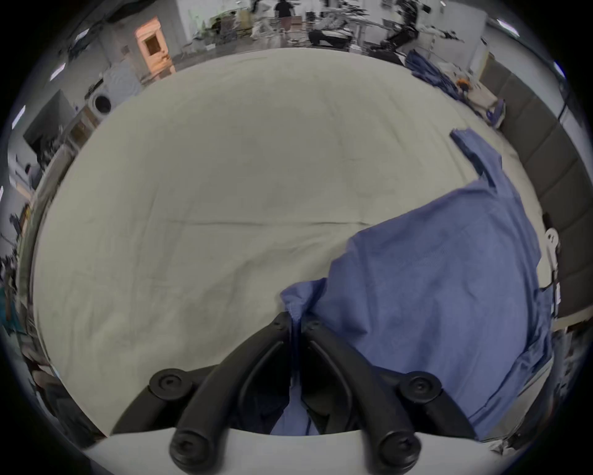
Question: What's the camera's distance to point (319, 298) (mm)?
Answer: Approximately 114 mm

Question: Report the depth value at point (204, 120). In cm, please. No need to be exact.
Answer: Approximately 20 cm

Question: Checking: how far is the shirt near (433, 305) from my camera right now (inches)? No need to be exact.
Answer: Approximately 4 in

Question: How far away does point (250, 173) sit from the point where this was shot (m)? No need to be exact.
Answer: Approximately 0.16 m

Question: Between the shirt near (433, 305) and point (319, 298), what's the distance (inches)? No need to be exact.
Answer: Approximately 4 in

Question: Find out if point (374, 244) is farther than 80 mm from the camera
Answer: Yes

